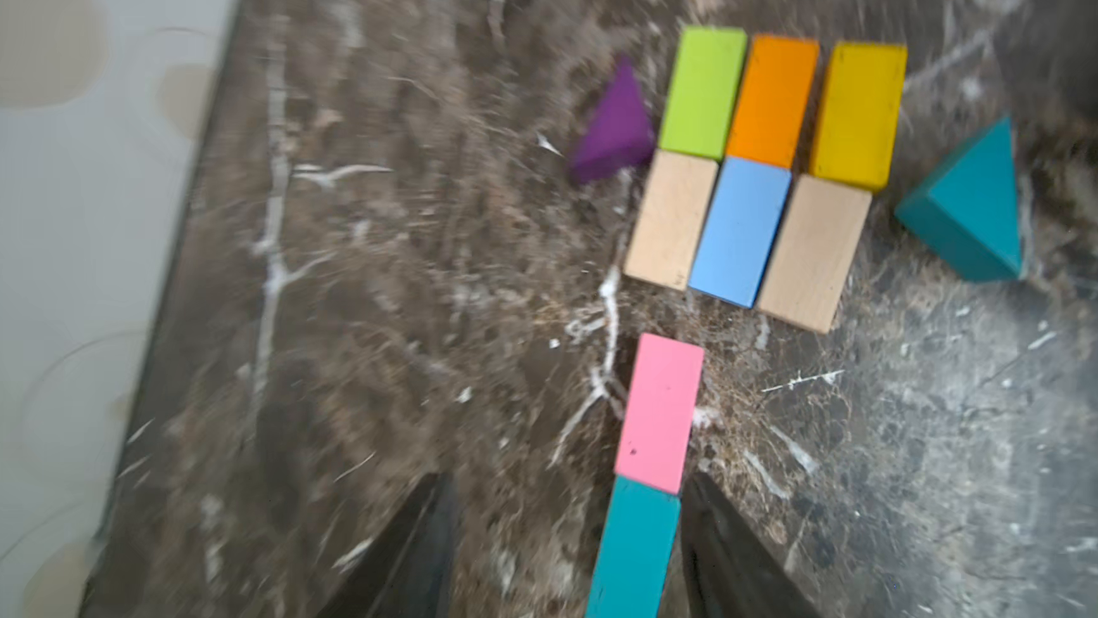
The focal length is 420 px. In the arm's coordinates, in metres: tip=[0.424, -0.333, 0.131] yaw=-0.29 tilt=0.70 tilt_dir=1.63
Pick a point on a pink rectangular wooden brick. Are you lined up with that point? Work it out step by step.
Pink rectangular wooden brick: at (662, 412)
Where the gripper would land, going straight down: (627, 413)
Error right in the image: about 0.016 m
Error up in the image: about 0.000 m
Image right, in the arm's axes = (cos(yaw), sin(yaw)) = (cos(-0.29), sin(-0.29)) = (0.958, -0.286)
Image up, in the arm's axes = (-sin(yaw), cos(yaw)) = (0.286, 0.958)
Move = error right * image right + error up * image up = 0.016 * (0.958, -0.286) + 0.000 * (0.286, 0.958) = (0.015, -0.005) m
New position = tip + move = (0.424, -0.333) + (0.015, -0.005) = (0.439, -0.338) m
Length of the move = sqrt(0.015^2 + (-0.005)^2) = 0.016 m
Lined up (within 0.02 m)? 0.016 < 0.02, so yes
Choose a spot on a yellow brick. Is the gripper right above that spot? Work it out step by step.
Yellow brick: at (859, 115)
Where the gripper would land, going straight down: (627, 413)
Error right in the image: about 0.106 m
Error up in the image: about 0.124 m
Image right, in the arm's axes = (cos(yaw), sin(yaw)) = (cos(-0.29), sin(-0.29)) = (0.958, -0.286)
Image up, in the arm's axes = (-sin(yaw), cos(yaw)) = (0.286, 0.958)
Move = error right * image right + error up * image up = 0.106 * (0.958, -0.286) + 0.124 * (0.286, 0.958) = (0.137, 0.088) m
New position = tip + move = (0.424, -0.333) + (0.137, 0.088) = (0.561, -0.245) m
Length of the move = sqrt(0.137^2 + 0.088^2) = 0.163 m
Lined up (within 0.02 m)? 0.163 >= 0.02, so no
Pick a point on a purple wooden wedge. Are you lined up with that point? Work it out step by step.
Purple wooden wedge: at (610, 127)
Where the gripper would land, going straight down: (627, 413)
Error right in the image: about -0.002 m
Error up in the image: about 0.123 m
Image right, in the arm's axes = (cos(yaw), sin(yaw)) = (cos(-0.29), sin(-0.29)) = (0.958, -0.286)
Image up, in the arm's axes = (-sin(yaw), cos(yaw)) = (0.286, 0.958)
Move = error right * image right + error up * image up = -0.002 * (0.958, -0.286) + 0.123 * (0.286, 0.958) = (0.033, 0.118) m
New position = tip + move = (0.424, -0.333) + (0.033, 0.118) = (0.457, -0.215) m
Length of the move = sqrt(0.033^2 + 0.118^2) = 0.123 m
Lined up (within 0.02 m)? 0.123 >= 0.02, so no
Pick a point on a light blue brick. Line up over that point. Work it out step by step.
Light blue brick: at (741, 234)
Where the gripper would land, going straight down: (627, 413)
Error right in the image: about 0.054 m
Error up in the image: about 0.075 m
Image right, in the arm's axes = (cos(yaw), sin(yaw)) = (cos(-0.29), sin(-0.29)) = (0.958, -0.286)
Image up, in the arm's axes = (-sin(yaw), cos(yaw)) = (0.286, 0.958)
Move = error right * image right + error up * image up = 0.054 * (0.958, -0.286) + 0.075 * (0.286, 0.958) = (0.073, 0.056) m
New position = tip + move = (0.424, -0.333) + (0.073, 0.056) = (0.497, -0.277) m
Length of the move = sqrt(0.073^2 + 0.056^2) = 0.092 m
Lined up before moving (within 0.02 m)? 0.092 >= 0.02, so no
